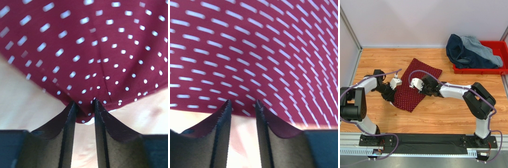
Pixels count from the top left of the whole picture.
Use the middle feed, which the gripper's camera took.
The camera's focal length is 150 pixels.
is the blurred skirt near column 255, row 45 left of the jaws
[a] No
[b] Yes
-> [a] No
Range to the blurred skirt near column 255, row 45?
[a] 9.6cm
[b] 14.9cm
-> [b] 14.9cm
